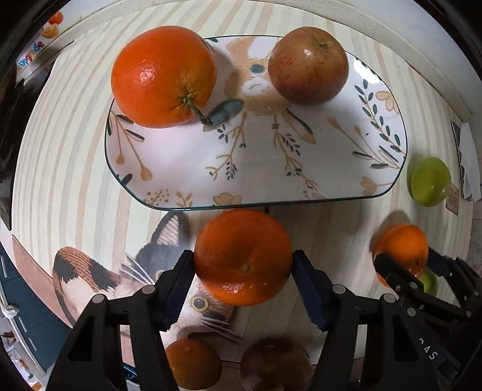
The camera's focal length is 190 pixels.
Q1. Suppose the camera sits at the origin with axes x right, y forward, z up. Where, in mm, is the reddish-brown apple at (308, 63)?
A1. 41, 85, 88

